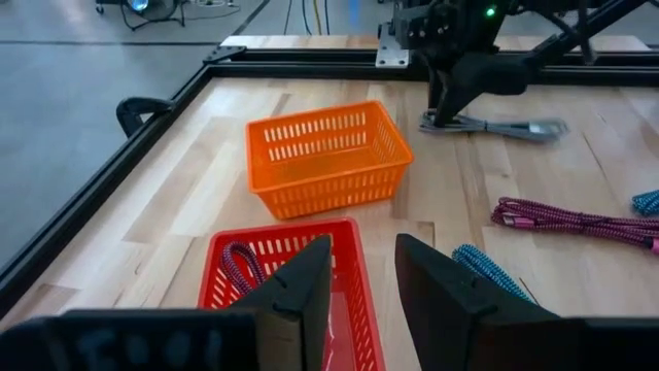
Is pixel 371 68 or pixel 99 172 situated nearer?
pixel 99 172

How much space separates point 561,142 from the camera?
15.47 inches

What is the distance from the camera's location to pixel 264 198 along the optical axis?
300 mm

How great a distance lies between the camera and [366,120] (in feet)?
1.28

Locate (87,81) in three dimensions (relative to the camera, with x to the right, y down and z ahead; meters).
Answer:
(-1.797, -0.777, 2.416)

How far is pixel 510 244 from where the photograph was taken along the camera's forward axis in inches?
11.79

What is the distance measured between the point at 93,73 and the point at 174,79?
0.72 meters

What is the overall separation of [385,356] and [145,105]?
43.4cm

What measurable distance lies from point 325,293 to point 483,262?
0.719 feet

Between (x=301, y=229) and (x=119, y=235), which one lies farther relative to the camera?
(x=119, y=235)

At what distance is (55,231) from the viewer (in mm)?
319

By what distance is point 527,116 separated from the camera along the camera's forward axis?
1.417 feet

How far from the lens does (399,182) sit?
33.2 centimetres

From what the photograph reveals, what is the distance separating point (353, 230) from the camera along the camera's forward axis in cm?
25.0

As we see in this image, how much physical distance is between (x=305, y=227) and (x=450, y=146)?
23.1cm

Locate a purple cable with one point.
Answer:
(232, 265)

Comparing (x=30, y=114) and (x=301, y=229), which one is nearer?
(x=301, y=229)

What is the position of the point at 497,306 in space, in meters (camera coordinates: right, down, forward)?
(0.030, 0.022, 0.061)
